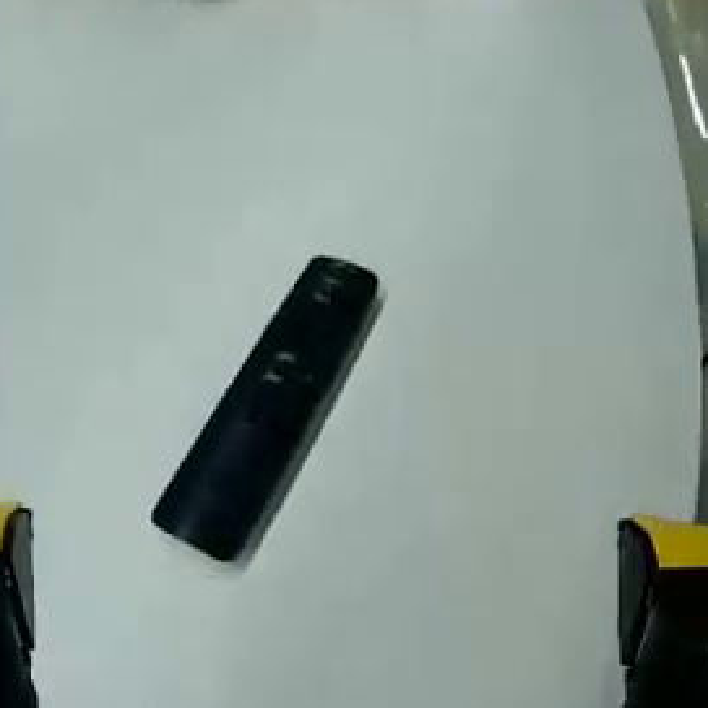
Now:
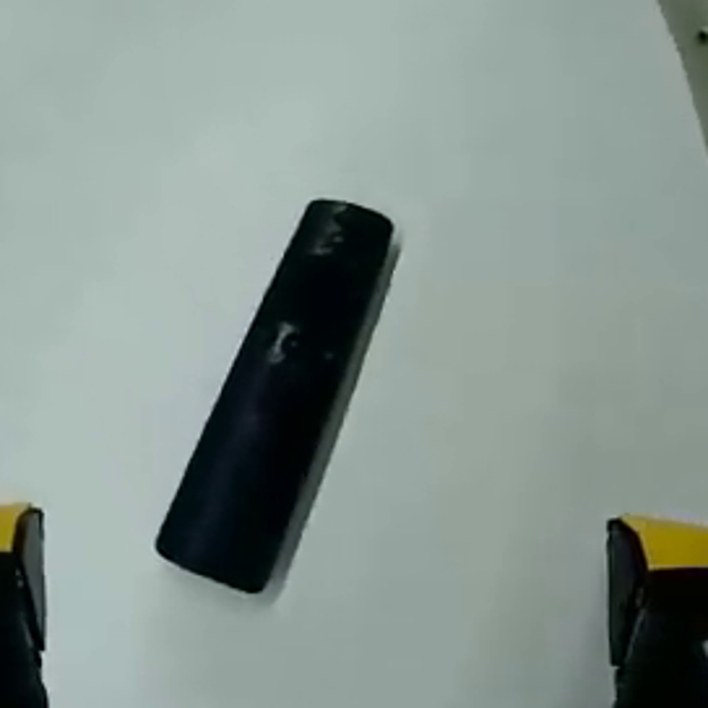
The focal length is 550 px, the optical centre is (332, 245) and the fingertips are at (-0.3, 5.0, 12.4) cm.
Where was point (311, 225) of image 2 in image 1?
[310, 277]
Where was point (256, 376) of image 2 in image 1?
[251, 392]
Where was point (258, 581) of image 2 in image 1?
[232, 552]
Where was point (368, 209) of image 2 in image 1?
[360, 266]
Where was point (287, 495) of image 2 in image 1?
[266, 486]
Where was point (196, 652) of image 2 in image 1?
[175, 611]
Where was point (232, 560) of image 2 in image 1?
[213, 535]
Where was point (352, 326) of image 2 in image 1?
[336, 357]
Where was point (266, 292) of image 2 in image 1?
[267, 327]
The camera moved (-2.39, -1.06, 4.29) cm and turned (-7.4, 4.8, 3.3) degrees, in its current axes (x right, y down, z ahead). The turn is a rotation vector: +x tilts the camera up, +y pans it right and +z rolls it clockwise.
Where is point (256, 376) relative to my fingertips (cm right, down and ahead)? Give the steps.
In image 1: (251, 392)
Lens distortion: small
With the camera's turn undone = (251, 392) rotated by (7.4, -4.8, -3.3) degrees = (213, 325)
Shift in y = 325 - 376 = -51 px
Pixels from centre = 325 - 245 = 80 px
Depth = (focal length * move down - pixels from centre * move ahead) / shift = (550 * (-1.06) - 80 * 4.29) / (-51) = (-583 - 343.2) / (-51) = -926.2 / (-51) = 18.2 cm
Right of the camera ≈ -2.6 cm
Down from the camera ≈ 4.5 cm
Offset = (right, down, depth) - fingertips = (-2.6, 4.5, 18.2) - (-0.3, 5.0, 12.4) = (-2.3, -0.5, 5.8) cm
Between the fingers? no
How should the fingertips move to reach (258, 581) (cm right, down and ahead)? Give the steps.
In image 1: (232, 552)
Lens distortion: significant, but it mostly cancels in the depth
With the camera's turn undone = (232, 552) rotated by (7.4, -4.8, -3.3) degrees = (206, 475)
Shift in y = 475 - 581 = -106 px
Pixels from centre = 475 - 245 = 230 px
Depth = (focal length * move down - pixels from centre * move ahead) / shift = (550 * (-1.06) - 230 * 4.29) / (-106) = (-583 - 986.7) / (-106) = -1569.7 / (-106) = 14.8 cm
Right of the camera ≈ -2.3 cm
Down from the camera ≈ 10.5 cm
Offset = (right, down, depth) - fingertips = (-2.3, 10.5, 14.8) - (-0.3, 5.0, 12.4) = (-2.0, 5.5, 2.4) cm
Between the fingers? no
